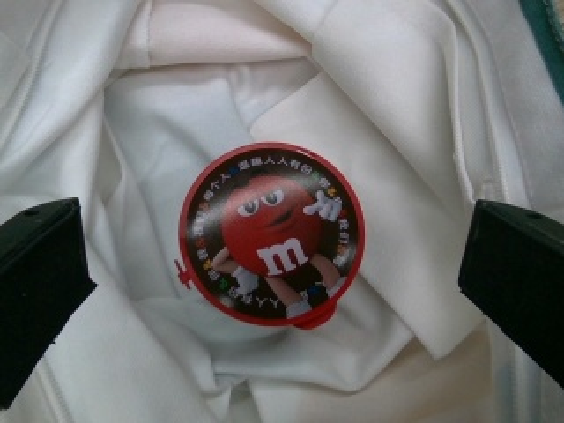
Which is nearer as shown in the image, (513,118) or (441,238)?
(513,118)

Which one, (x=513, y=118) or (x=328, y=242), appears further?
(x=513, y=118)

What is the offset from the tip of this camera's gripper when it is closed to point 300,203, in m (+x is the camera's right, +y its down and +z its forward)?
(0.007, -0.005, 0.020)

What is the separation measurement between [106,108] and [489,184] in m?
0.197

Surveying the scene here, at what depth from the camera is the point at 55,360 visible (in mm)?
135

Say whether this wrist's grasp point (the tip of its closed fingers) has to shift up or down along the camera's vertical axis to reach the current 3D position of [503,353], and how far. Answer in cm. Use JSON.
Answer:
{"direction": "down", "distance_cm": 4.2}

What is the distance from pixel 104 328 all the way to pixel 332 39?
16.4 centimetres

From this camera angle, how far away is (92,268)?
14.7 cm

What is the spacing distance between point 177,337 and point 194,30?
157mm

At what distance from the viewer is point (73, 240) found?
8.1 centimetres

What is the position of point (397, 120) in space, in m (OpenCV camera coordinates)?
(0.055, -0.043, 0.189)

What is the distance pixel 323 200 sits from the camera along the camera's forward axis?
13.4cm

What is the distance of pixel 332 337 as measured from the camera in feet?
0.622

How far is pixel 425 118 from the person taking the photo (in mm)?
185

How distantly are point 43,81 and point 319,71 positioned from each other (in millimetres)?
142

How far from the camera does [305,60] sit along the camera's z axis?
220mm

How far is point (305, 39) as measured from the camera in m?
0.206

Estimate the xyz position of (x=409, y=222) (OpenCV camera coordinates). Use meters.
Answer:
(0.063, 0.006, 0.198)

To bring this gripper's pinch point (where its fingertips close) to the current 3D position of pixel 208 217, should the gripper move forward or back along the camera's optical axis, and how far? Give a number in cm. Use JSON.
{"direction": "forward", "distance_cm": 1.8}

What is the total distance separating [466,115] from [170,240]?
0.154 meters

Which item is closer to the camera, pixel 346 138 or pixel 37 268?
pixel 37 268

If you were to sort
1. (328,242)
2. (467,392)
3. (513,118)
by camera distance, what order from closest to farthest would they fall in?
(328,242) → (513,118) → (467,392)

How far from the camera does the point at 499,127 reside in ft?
0.510

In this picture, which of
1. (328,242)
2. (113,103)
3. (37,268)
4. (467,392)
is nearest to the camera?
(37,268)

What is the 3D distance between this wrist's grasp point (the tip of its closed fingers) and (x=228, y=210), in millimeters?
26

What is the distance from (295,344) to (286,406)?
2.7cm

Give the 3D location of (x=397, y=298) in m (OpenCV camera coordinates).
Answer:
(0.052, 0.040, 0.179)
